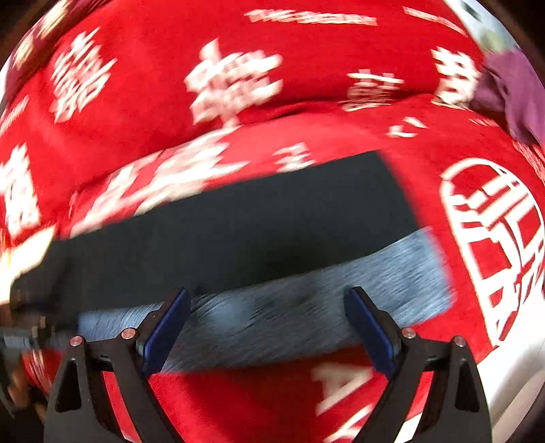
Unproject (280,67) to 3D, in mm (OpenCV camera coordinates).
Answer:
(27, -335, 331)

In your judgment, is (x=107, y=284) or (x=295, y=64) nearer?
(x=107, y=284)

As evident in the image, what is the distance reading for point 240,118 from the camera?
39.9cm

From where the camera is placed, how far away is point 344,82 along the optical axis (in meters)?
0.357

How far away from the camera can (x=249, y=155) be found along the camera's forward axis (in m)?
0.283

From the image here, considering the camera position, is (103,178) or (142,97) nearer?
(142,97)

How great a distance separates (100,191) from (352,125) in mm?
598

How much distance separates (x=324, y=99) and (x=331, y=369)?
485 millimetres

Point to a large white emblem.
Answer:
(494, 239)

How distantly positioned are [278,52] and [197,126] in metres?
0.242

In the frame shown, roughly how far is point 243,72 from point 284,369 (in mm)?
468

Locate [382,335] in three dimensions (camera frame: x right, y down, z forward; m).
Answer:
(0.046, 0.042, 0.068)

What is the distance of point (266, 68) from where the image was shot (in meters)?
0.329

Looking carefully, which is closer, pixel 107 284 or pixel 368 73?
pixel 107 284

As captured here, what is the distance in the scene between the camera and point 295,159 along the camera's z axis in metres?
0.249

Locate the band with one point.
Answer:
[307, 296]

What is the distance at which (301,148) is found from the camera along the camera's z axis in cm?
27.0

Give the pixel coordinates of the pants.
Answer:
(238, 232)

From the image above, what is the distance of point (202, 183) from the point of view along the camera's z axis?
10.05 inches

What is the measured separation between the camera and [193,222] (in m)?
0.181
